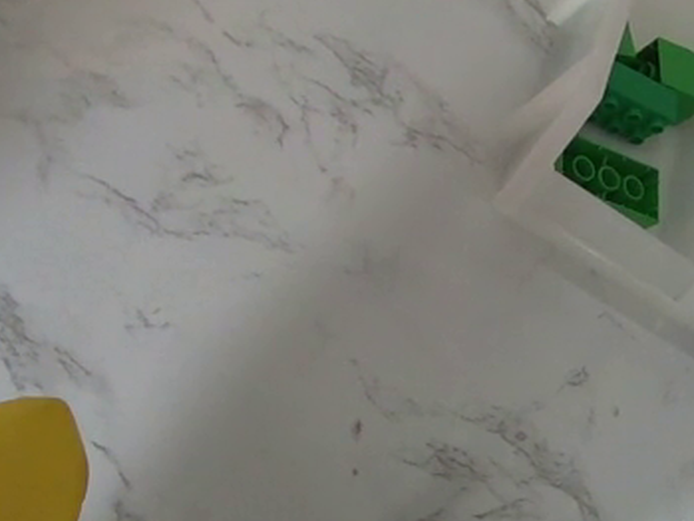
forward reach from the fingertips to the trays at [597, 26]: 28.9 cm
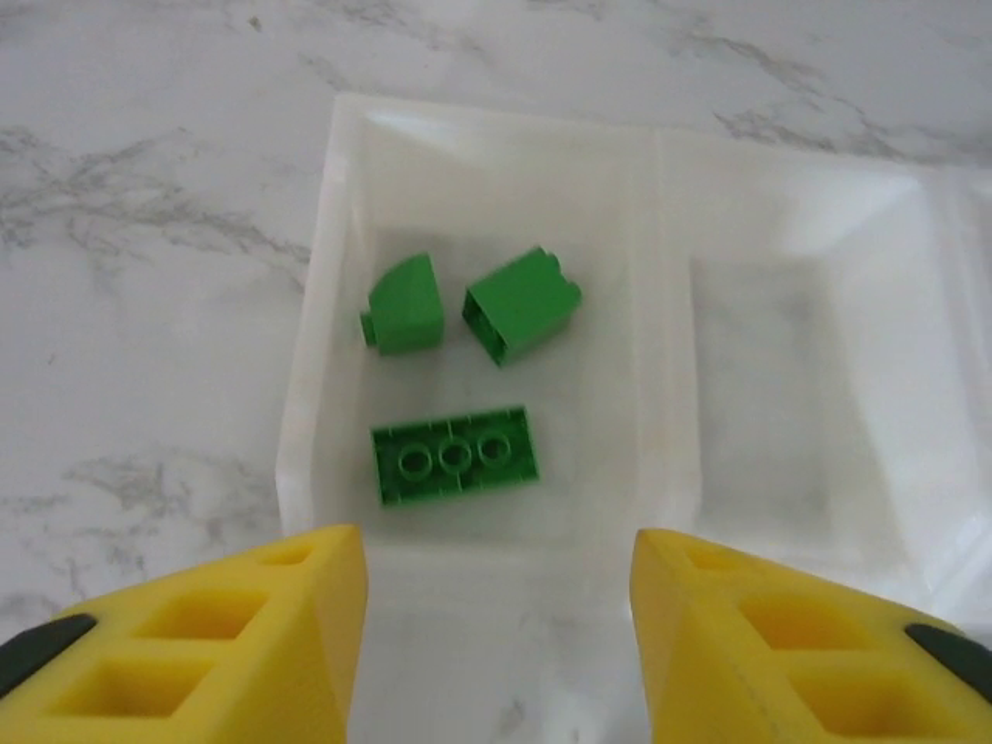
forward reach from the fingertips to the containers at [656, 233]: 14.9 cm
